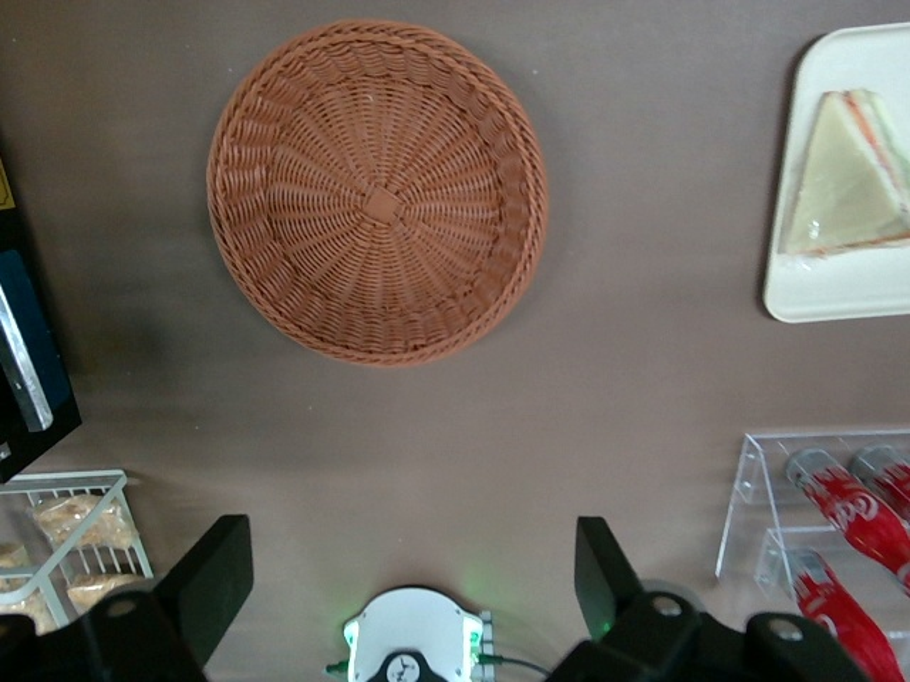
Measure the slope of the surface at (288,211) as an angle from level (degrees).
about 5 degrees

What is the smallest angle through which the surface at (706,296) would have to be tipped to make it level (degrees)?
about 0 degrees

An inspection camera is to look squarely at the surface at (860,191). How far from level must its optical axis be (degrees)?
about 61 degrees

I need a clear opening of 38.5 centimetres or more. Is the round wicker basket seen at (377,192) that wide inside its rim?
no

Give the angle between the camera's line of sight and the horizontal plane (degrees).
about 67 degrees

